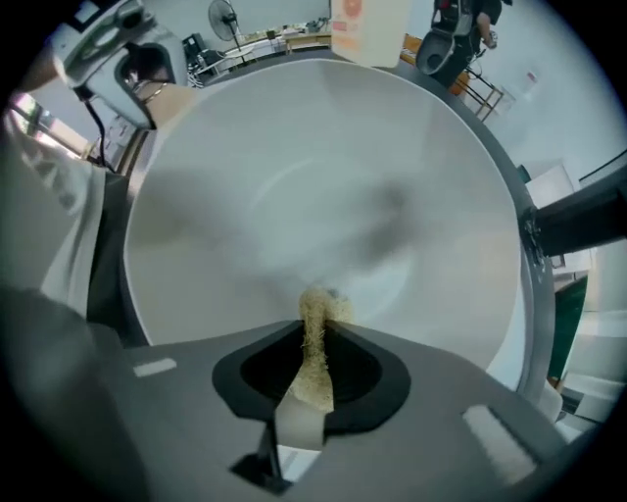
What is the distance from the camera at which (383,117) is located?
0.391 ft
